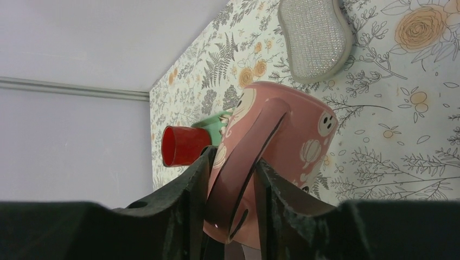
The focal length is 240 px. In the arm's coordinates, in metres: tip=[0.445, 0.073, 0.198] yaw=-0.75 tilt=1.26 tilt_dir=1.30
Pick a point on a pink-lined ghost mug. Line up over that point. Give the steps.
Pink-lined ghost mug: pixel (281, 127)
Spot straight below the gripper: (370, 161)
Gap right in the picture: about 0.018 m, ignoring height (the point only appears left of the landing spot because of the viewpoint)
Gap up in the picture: about 0.022 m
Picture right, in the arm's axes = (cos(yaw), sin(yaw)) = (cos(-0.75), sin(-0.75)) = (0.732, -0.682)
Picture up, in the arm's axes = (-sin(yaw), cos(yaw)) = (0.682, 0.732)
Move = gap right * picture right + gap up * picture up = 0.018 * (0.732, -0.682) + 0.022 * (0.682, 0.732) = (0.028, 0.004) m
Target = tip + move = (0.445, 0.073) + (0.028, 0.004) = (0.473, 0.077) m
Length of the move = sqrt(0.028^2 + 0.004^2) = 0.028 m
Lined up to begin with (within 0.02 m)? 0.028 >= 0.02, so no
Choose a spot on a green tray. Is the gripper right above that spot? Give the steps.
Green tray: pixel (211, 124)
Spot straight below the gripper: (370, 161)
Gap right in the picture: about -0.324 m
Gap up in the picture: about 0.086 m
Picture right, in the arm's axes = (cos(yaw), sin(yaw)) = (cos(-0.75), sin(-0.75)) = (0.732, -0.682)
Picture up, in the arm's axes = (-sin(yaw), cos(yaw)) = (0.682, 0.732)
Move = gap right * picture right + gap up * picture up = -0.324 * (0.732, -0.682) + 0.086 * (0.682, 0.732) = (-0.179, 0.284) m
Target = tip + move = (0.445, 0.073) + (-0.179, 0.284) = (0.266, 0.357) m
Length of the move = sqrt((-0.179)^2 + 0.284^2) = 0.336 m
Lined up (within 0.02 m)? 0.336 >= 0.02, so no
